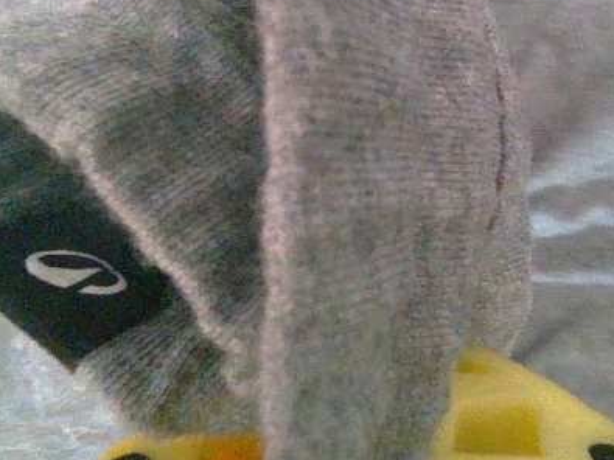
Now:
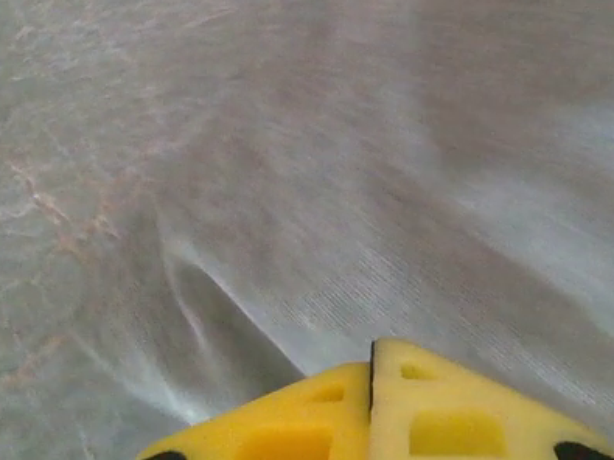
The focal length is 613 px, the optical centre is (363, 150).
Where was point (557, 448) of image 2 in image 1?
on the gripper
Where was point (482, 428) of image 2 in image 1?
on the gripper
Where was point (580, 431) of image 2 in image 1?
on the gripper
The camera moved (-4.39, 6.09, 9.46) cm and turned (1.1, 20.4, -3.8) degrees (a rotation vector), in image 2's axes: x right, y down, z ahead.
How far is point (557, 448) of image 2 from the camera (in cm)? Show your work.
Same point in image 1: it moves with the camera, so can't triangulate
Estimated depth ≈ 6.2 cm
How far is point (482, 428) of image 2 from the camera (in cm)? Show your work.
Same point in image 1: it moves with the camera, so can't triangulate
Estimated depth ≈ 7.0 cm
